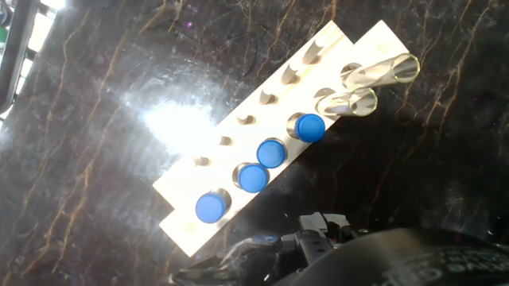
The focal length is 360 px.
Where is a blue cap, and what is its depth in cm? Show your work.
Position in the image: (310, 124)
Edges: (295, 128), (324, 128)
Apparent size = 324 - 295 = 29 px
Real size: about 2.1 cm
Depth = focal length * real size / apparent size = 360 * 2.1 / 29 = 26.1 cm
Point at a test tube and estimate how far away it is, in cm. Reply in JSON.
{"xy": [396, 71], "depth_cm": 20.1}
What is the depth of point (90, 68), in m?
0.349
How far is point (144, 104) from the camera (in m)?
0.354
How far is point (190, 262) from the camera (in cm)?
35.8
